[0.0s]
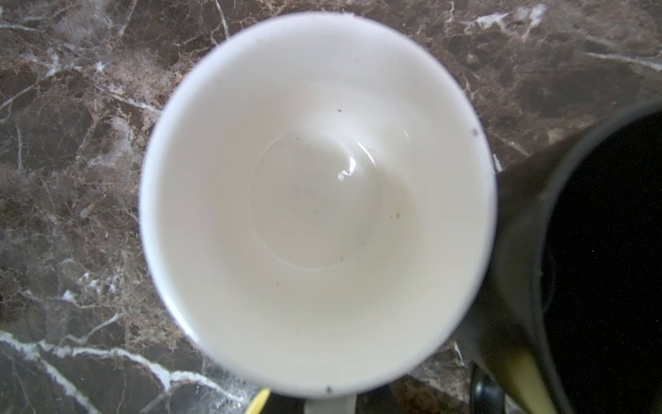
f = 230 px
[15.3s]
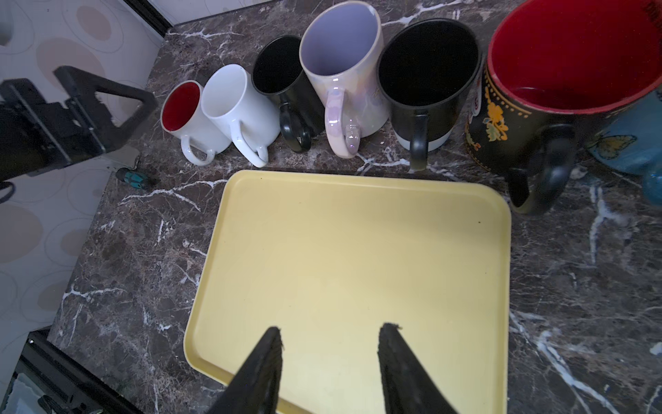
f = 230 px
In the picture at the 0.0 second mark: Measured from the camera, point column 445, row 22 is 15.9 cm away.
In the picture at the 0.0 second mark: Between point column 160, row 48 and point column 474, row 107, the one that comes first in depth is point column 474, row 107.
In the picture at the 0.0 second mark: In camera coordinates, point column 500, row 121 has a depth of 14.6 cm.
